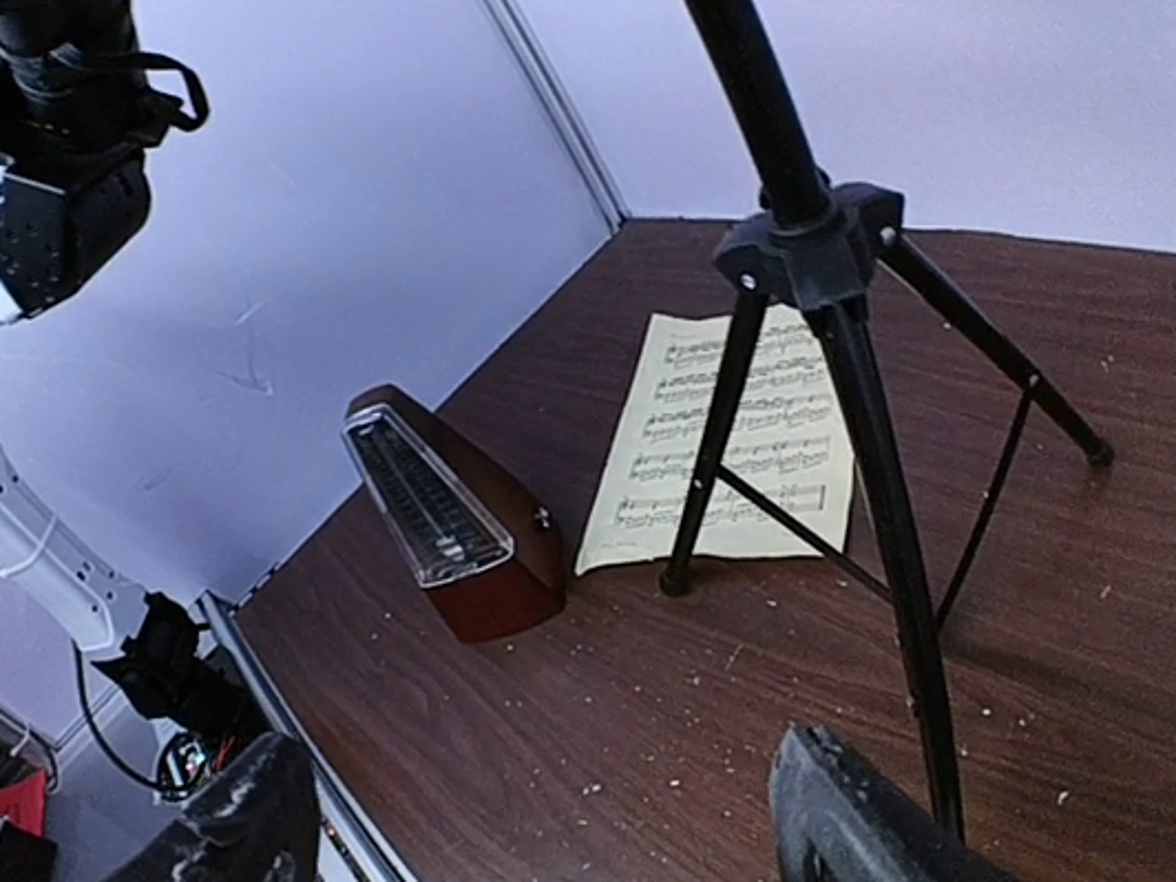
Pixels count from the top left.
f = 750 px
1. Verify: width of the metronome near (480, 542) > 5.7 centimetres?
yep
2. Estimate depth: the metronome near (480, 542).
515 millimetres
